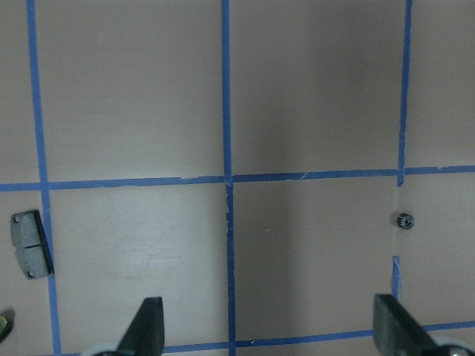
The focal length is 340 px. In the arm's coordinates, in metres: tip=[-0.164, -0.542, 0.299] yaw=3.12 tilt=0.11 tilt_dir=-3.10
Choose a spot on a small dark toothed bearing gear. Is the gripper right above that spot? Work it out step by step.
Small dark toothed bearing gear: at (404, 219)
Going straight down, the gripper lands at: (224, 200)
Offset right in the image: about 0.255 m
Offset up in the image: about -0.033 m
Image right, in the arm's axes = (cos(yaw), sin(yaw)) = (cos(3.12), sin(3.12)) = (-1.000, 0.022)
Image up, in the arm's axes = (-sin(yaw), cos(yaw)) = (-0.022, -1.000)
Move = offset right * image right + offset up * image up = 0.255 * (-1.000, 0.022) + (-0.033) * (-0.022, -1.000) = (-0.254, 0.039) m
New position = tip + move = (-0.164, -0.542) + (-0.254, 0.039) = (-0.418, -0.503) m
Length of the move = sqrt((-0.254)^2 + 0.039^2) = 0.257 m
Lined up (within 0.02 m)? 0.257 >= 0.02, so no
